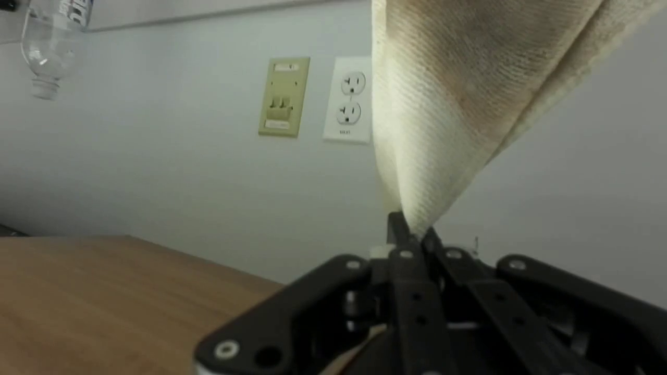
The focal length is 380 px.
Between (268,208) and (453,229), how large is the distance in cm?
27.6

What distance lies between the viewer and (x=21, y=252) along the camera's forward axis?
0.47m

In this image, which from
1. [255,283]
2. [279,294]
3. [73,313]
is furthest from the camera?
[255,283]

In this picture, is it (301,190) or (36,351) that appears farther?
(301,190)

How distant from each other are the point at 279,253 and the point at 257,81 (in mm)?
277

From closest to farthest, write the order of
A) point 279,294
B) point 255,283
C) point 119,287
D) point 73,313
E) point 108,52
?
point 279,294 < point 73,313 < point 119,287 < point 255,283 < point 108,52

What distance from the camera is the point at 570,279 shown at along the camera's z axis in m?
0.11

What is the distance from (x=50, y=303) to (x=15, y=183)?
0.81 metres

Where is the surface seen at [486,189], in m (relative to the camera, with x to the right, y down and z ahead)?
(0.189, 0.002, 0.476)

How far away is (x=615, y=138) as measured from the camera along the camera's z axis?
0.42 meters

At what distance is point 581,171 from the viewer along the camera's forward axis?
1.413 feet

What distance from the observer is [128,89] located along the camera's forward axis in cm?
76.4

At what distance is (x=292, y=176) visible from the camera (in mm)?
578

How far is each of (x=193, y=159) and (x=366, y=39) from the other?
1.181 feet

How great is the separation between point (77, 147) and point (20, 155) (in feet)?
0.78

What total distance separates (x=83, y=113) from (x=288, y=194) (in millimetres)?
563

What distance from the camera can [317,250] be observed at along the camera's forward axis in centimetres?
55.0

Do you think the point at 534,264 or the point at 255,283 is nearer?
the point at 534,264

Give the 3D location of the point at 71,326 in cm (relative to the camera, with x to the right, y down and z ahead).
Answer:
(-20.8, 11.0, 30.3)

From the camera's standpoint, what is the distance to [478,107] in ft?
0.43

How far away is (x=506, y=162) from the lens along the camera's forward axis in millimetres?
468

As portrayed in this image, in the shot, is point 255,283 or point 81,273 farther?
point 255,283

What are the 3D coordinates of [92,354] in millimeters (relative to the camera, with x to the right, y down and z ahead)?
(-170, 117, 269)
